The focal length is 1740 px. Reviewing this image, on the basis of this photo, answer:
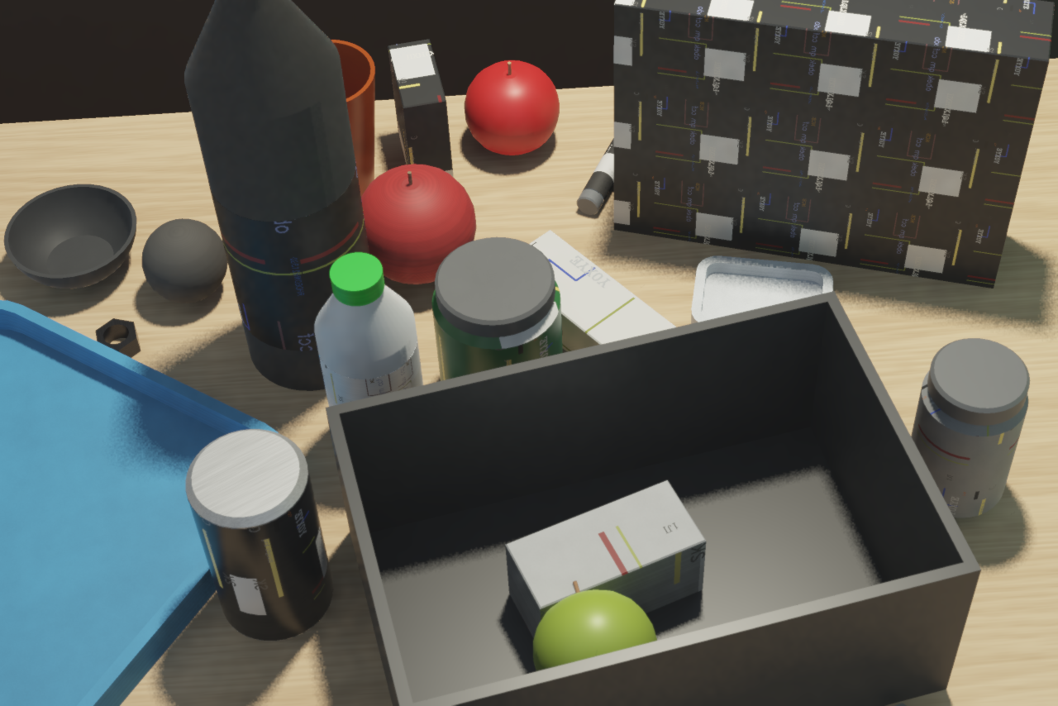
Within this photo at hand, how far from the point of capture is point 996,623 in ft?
3.279

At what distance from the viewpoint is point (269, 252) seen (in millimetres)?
1033

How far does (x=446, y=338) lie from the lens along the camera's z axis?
1.053 metres

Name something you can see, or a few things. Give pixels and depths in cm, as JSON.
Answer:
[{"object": "bottle", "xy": [365, 334], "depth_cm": 100.2}]

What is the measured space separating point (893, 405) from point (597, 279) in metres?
0.252

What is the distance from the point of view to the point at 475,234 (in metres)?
1.217

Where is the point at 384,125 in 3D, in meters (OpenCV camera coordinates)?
(-0.107, -0.169, 1.294)

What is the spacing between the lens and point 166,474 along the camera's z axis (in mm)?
1087

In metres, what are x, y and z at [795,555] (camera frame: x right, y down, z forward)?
(0.157, 0.120, 1.031)

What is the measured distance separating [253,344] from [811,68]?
1.285 ft

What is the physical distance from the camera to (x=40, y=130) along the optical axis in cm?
130.4

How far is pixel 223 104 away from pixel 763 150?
361 millimetres

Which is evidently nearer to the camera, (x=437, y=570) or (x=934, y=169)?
(x=437, y=570)

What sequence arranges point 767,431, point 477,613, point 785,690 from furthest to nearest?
point 767,431
point 477,613
point 785,690

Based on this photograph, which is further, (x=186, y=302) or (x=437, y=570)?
(x=186, y=302)

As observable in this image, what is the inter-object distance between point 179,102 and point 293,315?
0.510 metres

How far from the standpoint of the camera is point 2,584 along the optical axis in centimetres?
103.7

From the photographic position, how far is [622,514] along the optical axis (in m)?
0.992
